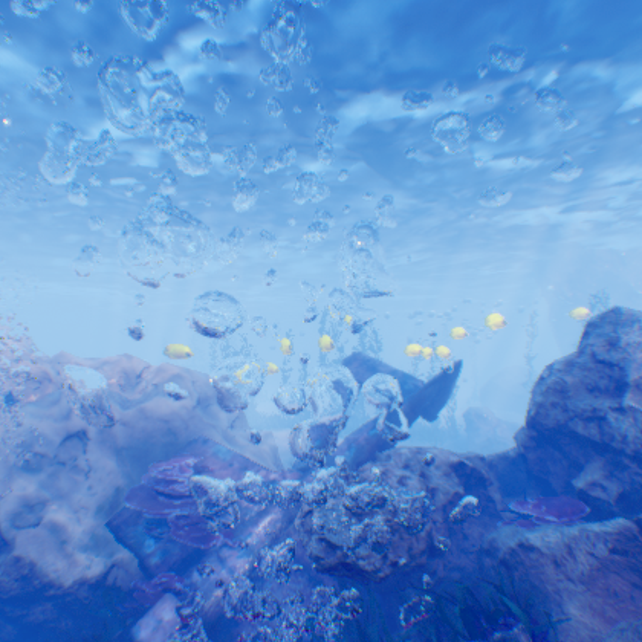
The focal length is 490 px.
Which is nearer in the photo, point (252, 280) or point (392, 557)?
point (392, 557)

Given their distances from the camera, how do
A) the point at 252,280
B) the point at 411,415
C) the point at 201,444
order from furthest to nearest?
1. the point at 252,280
2. the point at 411,415
3. the point at 201,444

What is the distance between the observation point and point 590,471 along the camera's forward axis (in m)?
7.92

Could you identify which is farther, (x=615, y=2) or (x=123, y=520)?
(x=615, y=2)

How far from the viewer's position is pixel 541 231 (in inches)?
1302

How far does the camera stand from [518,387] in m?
39.4

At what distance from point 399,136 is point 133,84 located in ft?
31.5

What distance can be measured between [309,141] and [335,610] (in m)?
16.1

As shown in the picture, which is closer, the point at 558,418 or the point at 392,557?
the point at 392,557

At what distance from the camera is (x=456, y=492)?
8486 mm

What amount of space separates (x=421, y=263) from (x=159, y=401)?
35.0 meters

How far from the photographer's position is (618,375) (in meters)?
8.09

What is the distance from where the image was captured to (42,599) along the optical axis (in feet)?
26.9

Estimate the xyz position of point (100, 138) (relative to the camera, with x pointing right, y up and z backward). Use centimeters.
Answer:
(-851, 699, -1839)

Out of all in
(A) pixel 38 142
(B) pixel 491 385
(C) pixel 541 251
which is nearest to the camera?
(A) pixel 38 142

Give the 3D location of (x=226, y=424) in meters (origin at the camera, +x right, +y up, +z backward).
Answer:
(-2.51, -2.72, -12.70)

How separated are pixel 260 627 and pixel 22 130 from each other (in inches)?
730

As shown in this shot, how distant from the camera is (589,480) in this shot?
7.86 metres

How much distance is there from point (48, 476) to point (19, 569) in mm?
1820

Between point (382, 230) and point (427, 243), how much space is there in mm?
5371

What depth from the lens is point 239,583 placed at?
8056 millimetres

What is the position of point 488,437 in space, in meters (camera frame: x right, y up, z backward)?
(7.81, -5.54, -23.51)

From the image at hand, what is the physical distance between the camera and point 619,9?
490 inches
